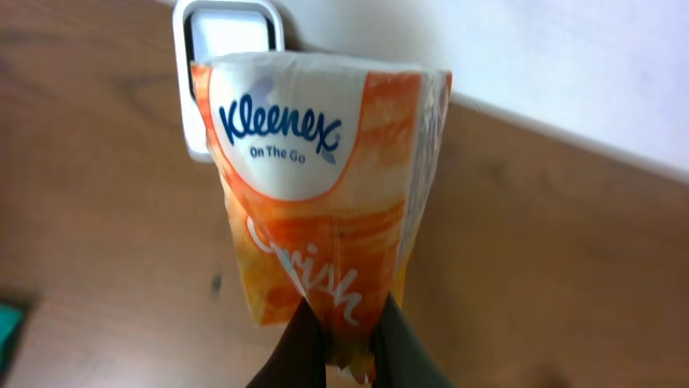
depth at the point at (627, 157): 52.0cm
camera-to-point at (134, 250) distance: 31.5cm
less depth (the point at (143, 341) vs the point at (636, 289)): the point at (143, 341)
larger camera distance the point at (334, 138) or the point at (185, 295): the point at (185, 295)
distance from the point at (143, 341) to the point at (193, 231): 10.3cm
range to the point at (193, 231): 33.3cm
